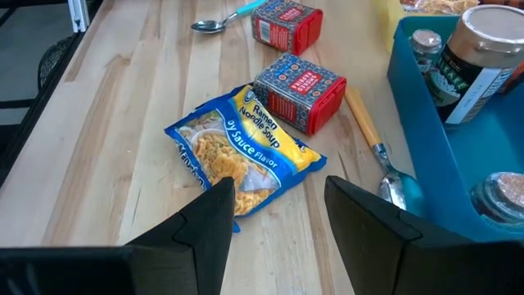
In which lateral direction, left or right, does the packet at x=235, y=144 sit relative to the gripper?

The answer is left.

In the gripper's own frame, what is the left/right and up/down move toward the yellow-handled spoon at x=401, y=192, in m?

Go 0.12 m right and 0.07 m down.

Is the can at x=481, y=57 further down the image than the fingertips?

No.

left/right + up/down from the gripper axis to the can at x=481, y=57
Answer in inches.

Aligning the claw with the can at x=481, y=57 in the gripper's frame takes 7 in right and 2 in up.

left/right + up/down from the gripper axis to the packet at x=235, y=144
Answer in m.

Move the gripper 0.03 m left and 0.03 m down.

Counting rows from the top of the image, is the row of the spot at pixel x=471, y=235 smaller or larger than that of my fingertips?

The row number is larger for the spot at pixel x=471, y=235.

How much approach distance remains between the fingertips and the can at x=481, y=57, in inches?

Roughly 5 in.

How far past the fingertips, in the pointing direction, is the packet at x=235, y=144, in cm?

Approximately 15 cm.

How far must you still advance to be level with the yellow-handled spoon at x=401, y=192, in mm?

About 121 mm.

